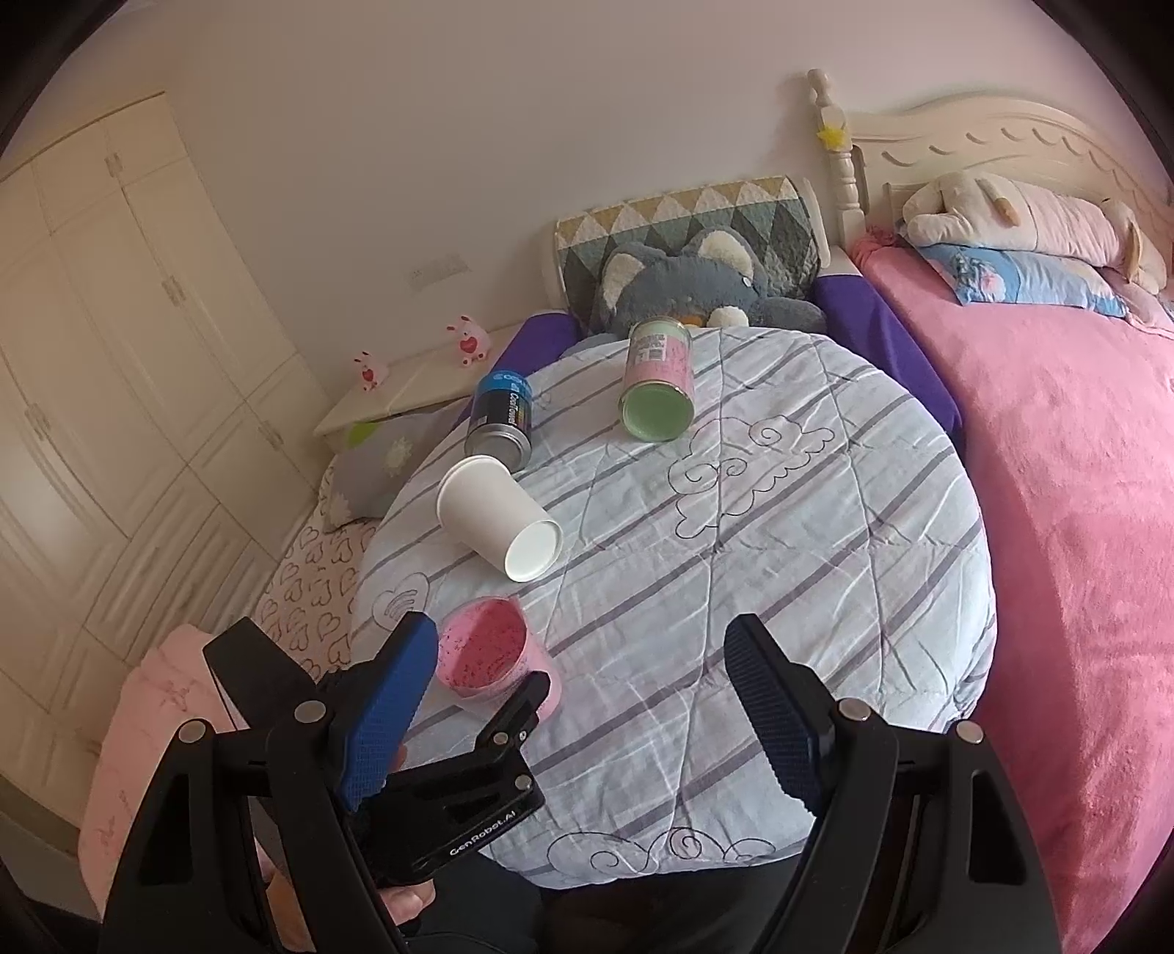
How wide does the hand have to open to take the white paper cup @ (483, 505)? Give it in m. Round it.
Looks like 0.06 m.
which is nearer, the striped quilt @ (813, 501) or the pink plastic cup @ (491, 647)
It looks like the pink plastic cup is nearer.
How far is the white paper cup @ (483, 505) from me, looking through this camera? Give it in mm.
Close to 328 mm.
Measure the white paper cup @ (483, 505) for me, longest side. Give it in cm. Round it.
Probably 11 cm.
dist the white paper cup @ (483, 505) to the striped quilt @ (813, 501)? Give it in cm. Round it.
Best guess: 24 cm.
